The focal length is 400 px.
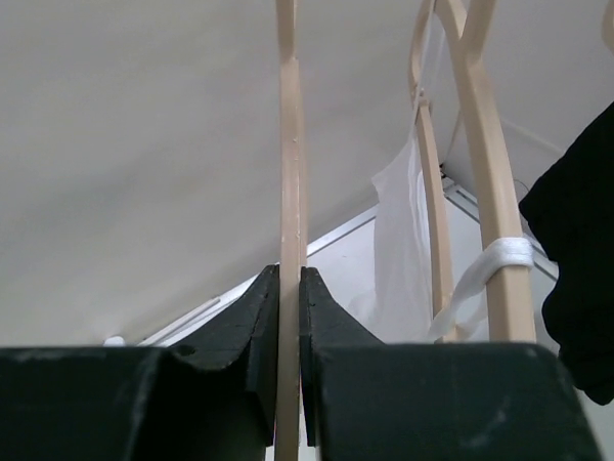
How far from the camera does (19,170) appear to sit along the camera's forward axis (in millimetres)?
389

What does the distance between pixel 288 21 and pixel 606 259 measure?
0.996ft

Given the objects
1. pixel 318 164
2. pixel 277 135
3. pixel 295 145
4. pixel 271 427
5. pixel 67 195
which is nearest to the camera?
pixel 271 427

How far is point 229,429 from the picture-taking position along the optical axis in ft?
0.19

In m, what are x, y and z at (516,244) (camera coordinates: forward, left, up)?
(0.130, -0.068, -0.004)

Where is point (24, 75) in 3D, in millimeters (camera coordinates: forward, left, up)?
(344, 246, 135)

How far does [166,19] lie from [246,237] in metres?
0.34

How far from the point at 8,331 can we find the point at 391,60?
0.63 meters

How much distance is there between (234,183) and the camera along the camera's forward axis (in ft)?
1.82

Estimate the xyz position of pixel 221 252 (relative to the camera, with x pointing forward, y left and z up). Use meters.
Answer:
(0.629, 0.134, -0.034)

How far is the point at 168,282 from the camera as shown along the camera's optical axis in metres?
0.60

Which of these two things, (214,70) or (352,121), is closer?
(214,70)

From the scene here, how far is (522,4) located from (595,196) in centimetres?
38.7

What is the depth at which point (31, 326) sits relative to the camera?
0.52 metres

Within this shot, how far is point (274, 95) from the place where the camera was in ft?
1.65

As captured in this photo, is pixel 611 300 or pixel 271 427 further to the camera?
pixel 611 300

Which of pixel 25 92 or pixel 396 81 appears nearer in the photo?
pixel 25 92

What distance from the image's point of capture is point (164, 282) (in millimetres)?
597

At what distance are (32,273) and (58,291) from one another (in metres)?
0.05

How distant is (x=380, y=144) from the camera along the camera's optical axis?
2.271ft

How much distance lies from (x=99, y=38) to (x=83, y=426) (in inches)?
16.37

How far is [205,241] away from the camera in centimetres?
59.3

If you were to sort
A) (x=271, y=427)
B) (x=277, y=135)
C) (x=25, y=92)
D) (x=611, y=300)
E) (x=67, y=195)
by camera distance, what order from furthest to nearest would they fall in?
(x=277, y=135), (x=67, y=195), (x=25, y=92), (x=611, y=300), (x=271, y=427)
